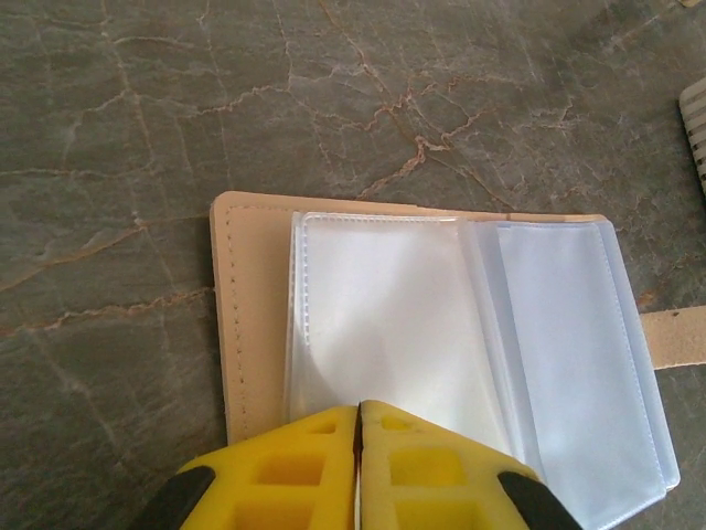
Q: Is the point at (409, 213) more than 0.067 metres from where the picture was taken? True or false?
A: True.
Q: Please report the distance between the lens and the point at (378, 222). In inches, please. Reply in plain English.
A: The distance between the lens and the point at (378, 222) is 4.8 inches.
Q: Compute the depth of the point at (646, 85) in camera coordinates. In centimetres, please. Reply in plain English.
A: Measured from the camera, the point at (646, 85) is 25.1 centimetres away.
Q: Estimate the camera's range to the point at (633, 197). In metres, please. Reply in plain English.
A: From the viewpoint of this photo, the point at (633, 197) is 0.207 metres away.
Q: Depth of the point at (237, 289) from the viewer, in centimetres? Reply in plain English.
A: The point at (237, 289) has a depth from the camera of 9.7 centimetres.
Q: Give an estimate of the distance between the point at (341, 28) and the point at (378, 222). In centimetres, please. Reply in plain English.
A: The point at (378, 222) lies at a distance from the point at (341, 28) of about 6.5 centimetres.
